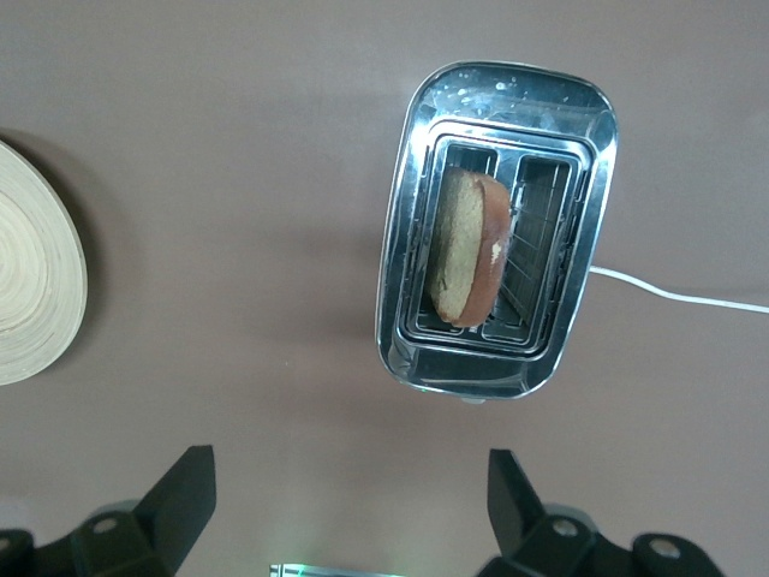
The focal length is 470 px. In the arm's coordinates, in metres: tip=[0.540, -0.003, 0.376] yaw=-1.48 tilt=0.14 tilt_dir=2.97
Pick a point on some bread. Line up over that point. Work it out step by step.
Bread: at (471, 231)
Spot straight below the gripper: (379, 303)
Offset right in the image ≈ 0.063 m
Offset up in the image ≈ 0.061 m
Image right, in the arm's axes = (cos(yaw), sin(yaw)) = (cos(-1.48), sin(-1.48)) = (0.091, -0.996)
Image up, in the arm's axes = (-sin(yaw), cos(yaw)) = (0.996, 0.091)
Move = offset right × image right + offset up × image up = 0.063 × (0.091, -0.996) + 0.061 × (0.996, 0.091) = (0.066, -0.057) m
New position = tip + move = (0.540, -0.003) + (0.066, -0.057) = (0.606, -0.060) m
Distance to move = √(0.066² + (-0.057)²) = 0.087 m
Lined up before the move (within 0.02 m)? 0.087 ≥ 0.02, so no
